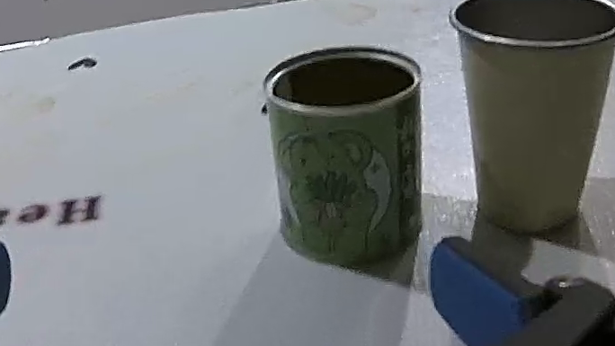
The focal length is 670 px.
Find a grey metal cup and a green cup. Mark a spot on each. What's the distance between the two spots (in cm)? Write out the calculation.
Grey metal cup: pixel (538, 52), depth: about 24.8 cm
Green cup: pixel (343, 109), depth: about 27.2 cm
Gap across the image: about 8.0 cm
Depth gap = 27.2 - 24.8 = 2.4 cm
Straight-line distance = sqrt(gap across the image^2 + depth gap^2) = sqrt(8.0^2 + 2.4^2) = 8.4 cm
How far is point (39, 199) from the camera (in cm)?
39.3
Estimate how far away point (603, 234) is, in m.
0.28
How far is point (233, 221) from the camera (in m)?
0.35
